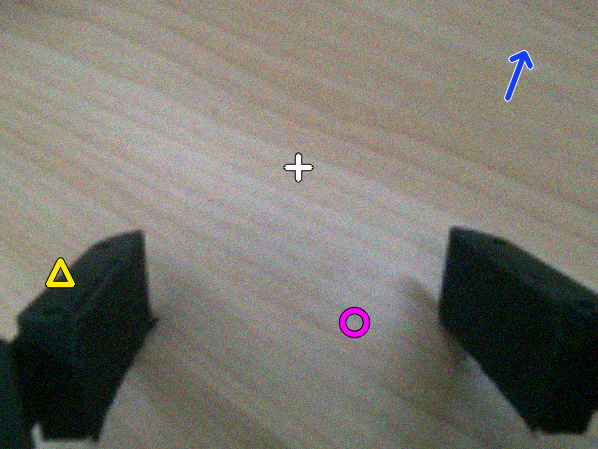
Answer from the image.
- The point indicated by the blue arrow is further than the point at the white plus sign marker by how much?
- 3.5 centimetres
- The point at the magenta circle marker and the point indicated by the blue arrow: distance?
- 12.9 centimetres
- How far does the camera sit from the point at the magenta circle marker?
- 10.7 centimetres
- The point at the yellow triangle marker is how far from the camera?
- 10.6 centimetres
